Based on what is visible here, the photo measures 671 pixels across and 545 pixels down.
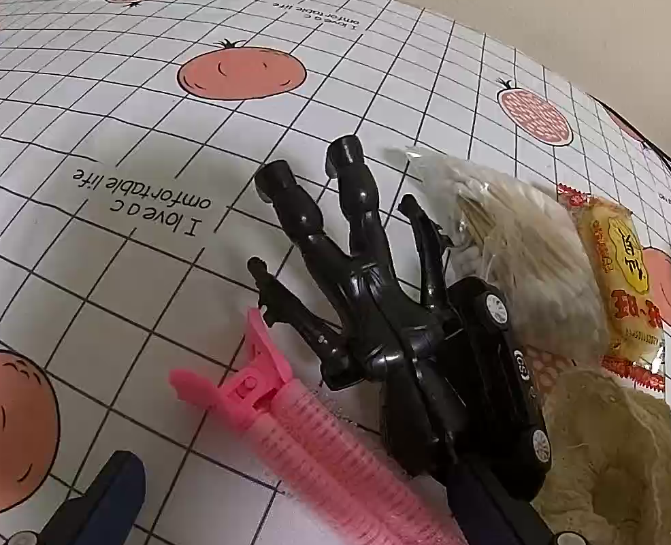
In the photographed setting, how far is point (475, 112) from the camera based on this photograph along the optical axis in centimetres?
24.1

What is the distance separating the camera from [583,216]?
18.5 cm

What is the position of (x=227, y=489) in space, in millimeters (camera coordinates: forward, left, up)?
(109, 31, -64)

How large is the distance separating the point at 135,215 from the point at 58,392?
0.246 feet

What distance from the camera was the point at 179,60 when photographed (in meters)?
0.214

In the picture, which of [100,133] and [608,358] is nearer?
[608,358]

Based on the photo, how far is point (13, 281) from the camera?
0.126 meters

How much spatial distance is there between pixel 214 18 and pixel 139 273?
0.215 m

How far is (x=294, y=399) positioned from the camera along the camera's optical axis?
103 millimetres

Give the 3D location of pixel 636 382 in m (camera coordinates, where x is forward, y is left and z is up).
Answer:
(0.157, -0.146, -0.044)

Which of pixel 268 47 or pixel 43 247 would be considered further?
pixel 268 47

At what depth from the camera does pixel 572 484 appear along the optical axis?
0.366 ft

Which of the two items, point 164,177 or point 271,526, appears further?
point 164,177

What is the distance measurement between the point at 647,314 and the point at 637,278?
0.060 feet

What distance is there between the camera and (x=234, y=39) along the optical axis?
0.236 metres

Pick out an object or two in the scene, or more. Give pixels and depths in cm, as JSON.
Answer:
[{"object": "grid-printed tablecloth", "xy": [91, 257], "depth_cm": 13.8}, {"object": "pink hair clip", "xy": [336, 462], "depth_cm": 9.8}, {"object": "shiny black toy car", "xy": [493, 394], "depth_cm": 11.2}]

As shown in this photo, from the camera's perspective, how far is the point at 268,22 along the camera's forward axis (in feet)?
0.837

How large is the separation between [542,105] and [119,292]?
0.309m
